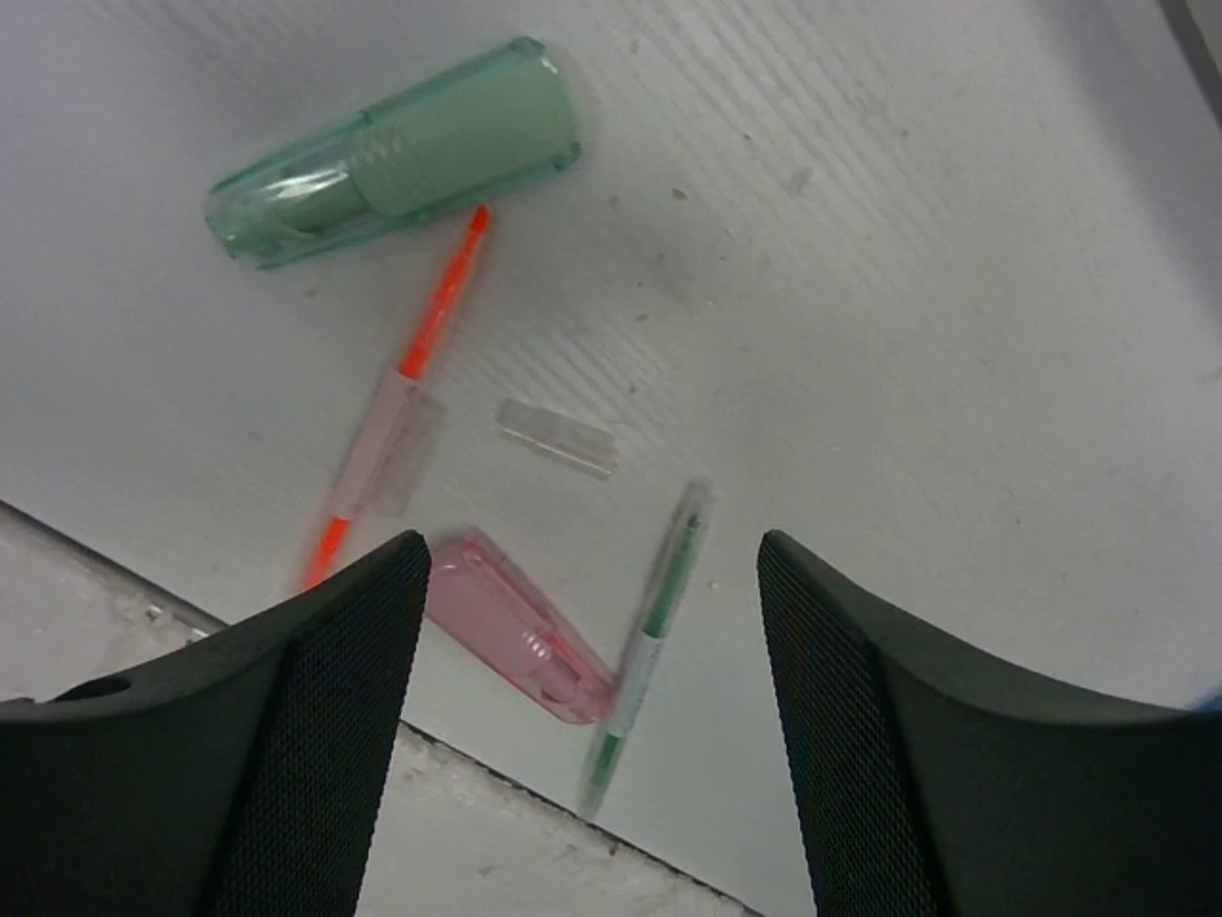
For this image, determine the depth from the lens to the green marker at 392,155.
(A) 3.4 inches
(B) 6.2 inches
(B) 6.2 inches

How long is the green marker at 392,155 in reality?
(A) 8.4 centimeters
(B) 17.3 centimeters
(A) 8.4 centimeters

